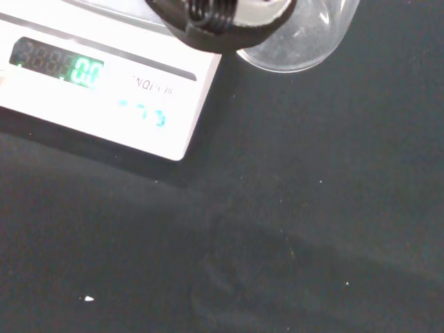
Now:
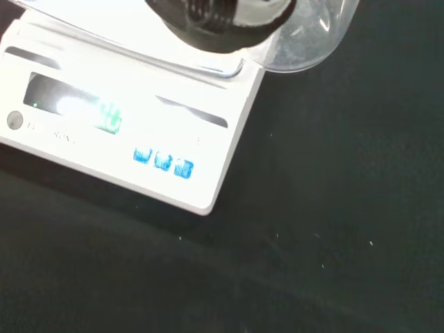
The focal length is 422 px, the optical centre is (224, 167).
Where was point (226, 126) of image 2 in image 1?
[195, 80]
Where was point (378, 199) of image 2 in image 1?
[325, 147]
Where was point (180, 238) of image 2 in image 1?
[155, 181]
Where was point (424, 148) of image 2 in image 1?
[362, 105]
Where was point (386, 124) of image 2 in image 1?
[329, 87]
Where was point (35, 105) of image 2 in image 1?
[19, 65]
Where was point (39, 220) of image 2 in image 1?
[26, 169]
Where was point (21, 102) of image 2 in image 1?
[7, 62]
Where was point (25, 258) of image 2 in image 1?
[14, 201]
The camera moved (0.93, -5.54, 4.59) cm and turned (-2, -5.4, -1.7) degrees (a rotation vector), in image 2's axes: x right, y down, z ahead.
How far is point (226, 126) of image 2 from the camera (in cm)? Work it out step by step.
Match in image 1: (195, 80)
Lens distortion: small
Corrected for the turn = (195, 80) rotated by (2, 5.4, 1.7) degrees = (238, 64)
Parallax in y = 64 − 126 = -62 px
Pixels from centre = 64 − 167 = -103 px
Depth = (focal length × move down − pixels from centre × move ahead) / parallax = (422 × (-5.54) − (-103) × 4.59) / (-62) = (-2337.88 − (-472.77)) / (-62) = -1865.11 / (-62) = 30.1 cm
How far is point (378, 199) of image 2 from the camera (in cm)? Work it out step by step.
Match in image 1: (325, 147)
Lens distortion: small
Corrected for the turn = (325, 147) rotated by (2, 5.4, 1.7) degrees = (369, 135)
Parallax in y = 135 − 199 = -64 px
Pixels from centre = 135 − 167 = -32 px
Depth = (focal length × move down − pixels from centre × move ahead) / parallax = (422 × (-5.54) − (-32) × 4.59) / (-64) = (-2337.88 − (-146.88)) / (-64) = -2191 / (-64) = 34.2 cm
